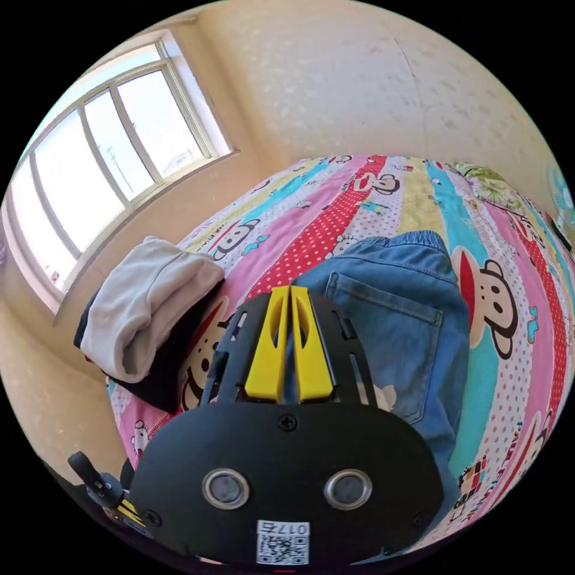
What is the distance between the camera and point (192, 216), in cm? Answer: Its depth is about 92.8 centimetres.
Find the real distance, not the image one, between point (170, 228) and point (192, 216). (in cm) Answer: Around 16.7 centimetres, point to point.
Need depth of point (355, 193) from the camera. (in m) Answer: 0.430 metres or so.
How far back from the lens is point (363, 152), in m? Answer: I'd estimate 0.721 metres.
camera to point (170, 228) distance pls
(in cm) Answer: About 85.3 centimetres from the camera.
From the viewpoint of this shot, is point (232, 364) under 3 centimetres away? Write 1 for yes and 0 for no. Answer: 0
